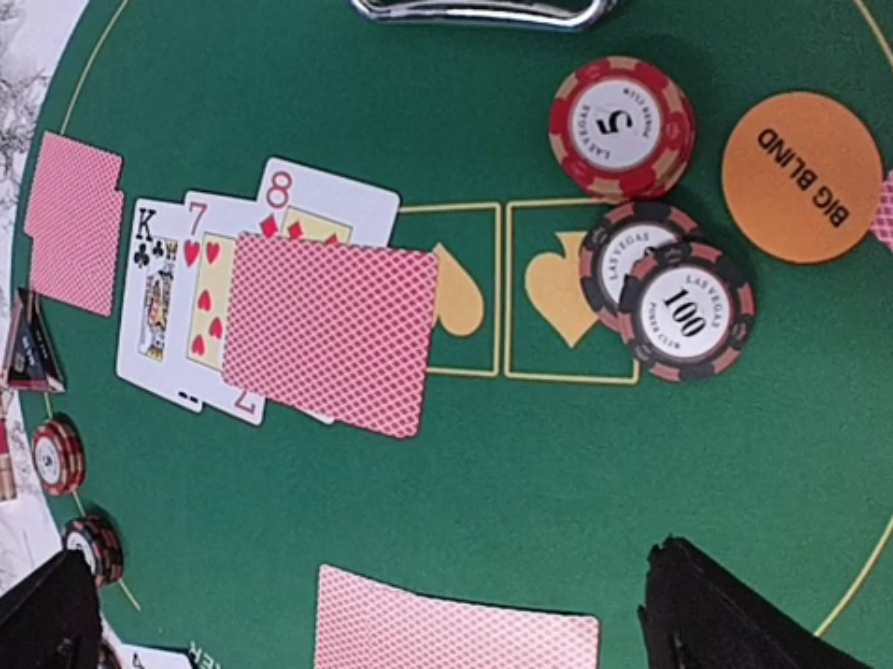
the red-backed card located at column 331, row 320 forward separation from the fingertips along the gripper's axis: 0.14 meters
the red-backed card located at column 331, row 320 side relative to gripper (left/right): left
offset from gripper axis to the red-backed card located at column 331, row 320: left: 0.01 meters, then down: 0.03 meters
